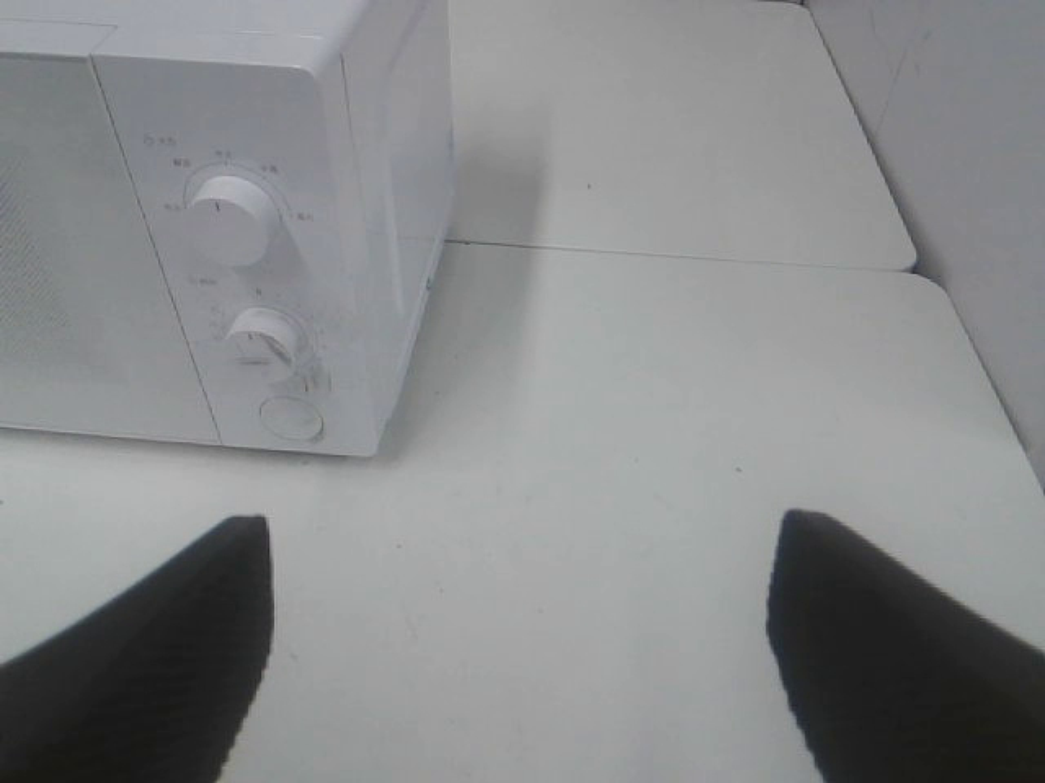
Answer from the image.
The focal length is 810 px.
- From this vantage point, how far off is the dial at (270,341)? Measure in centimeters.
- 39.9 centimeters from the camera.
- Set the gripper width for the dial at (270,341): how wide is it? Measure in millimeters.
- About 40 millimeters, judging by the image.
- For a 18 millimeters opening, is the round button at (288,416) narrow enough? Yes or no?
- No.
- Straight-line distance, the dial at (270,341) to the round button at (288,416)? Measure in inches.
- About 3.0 inches.
